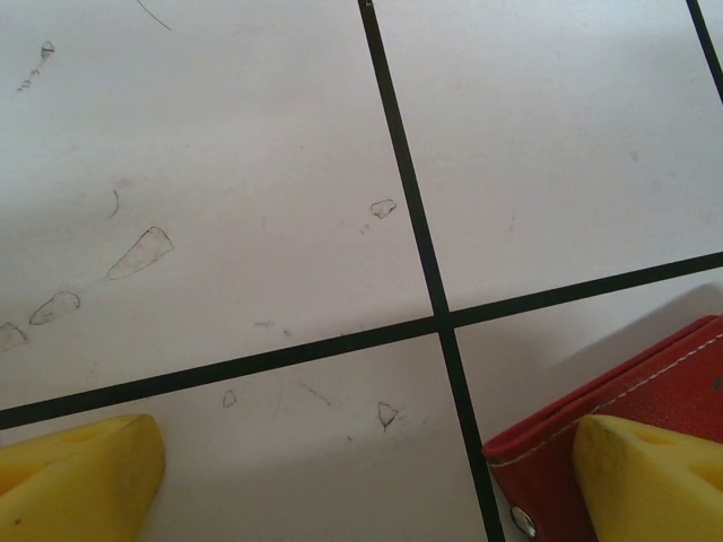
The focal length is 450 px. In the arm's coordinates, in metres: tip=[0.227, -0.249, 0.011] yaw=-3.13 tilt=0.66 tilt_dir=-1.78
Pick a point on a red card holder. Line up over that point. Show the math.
Red card holder: at (669, 388)
Going straight down, the gripper lands at: (360, 431)
Offset right in the image ~ 0.067 m
Offset up in the image ~ 0.009 m
Image right, in the arm's axes = (cos(yaw), sin(yaw)) = (cos(-3.13), sin(-3.13)) = (-1.000, -0.012)
Image up, in the arm's axes = (-sin(yaw), cos(yaw)) = (0.012, -1.000)
Move = offset right * image right + offset up * image up = 0.067 * (-1.000, -0.012) + 0.009 * (0.012, -1.000) = (-0.067, -0.010) m
Goal = tip + move = (0.227, -0.249) + (-0.067, -0.010) = (0.160, -0.259) m
Distance to move = sqrt((-0.067)**2 + (-0.010)**2) = 0.068 m
Lined up already (within 0.02 m)? 0.068 >= 0.02, so no
